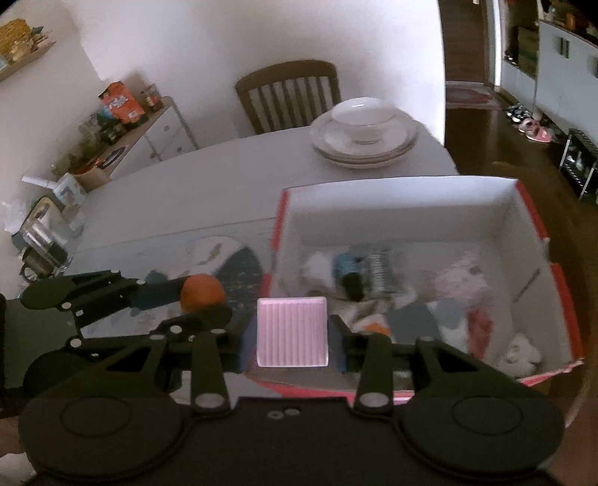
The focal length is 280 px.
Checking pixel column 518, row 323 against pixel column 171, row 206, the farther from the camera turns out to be pixel column 171, row 206.
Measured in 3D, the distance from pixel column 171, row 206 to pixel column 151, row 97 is 0.93 metres.
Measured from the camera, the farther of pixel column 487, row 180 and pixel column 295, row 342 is pixel column 487, row 180.
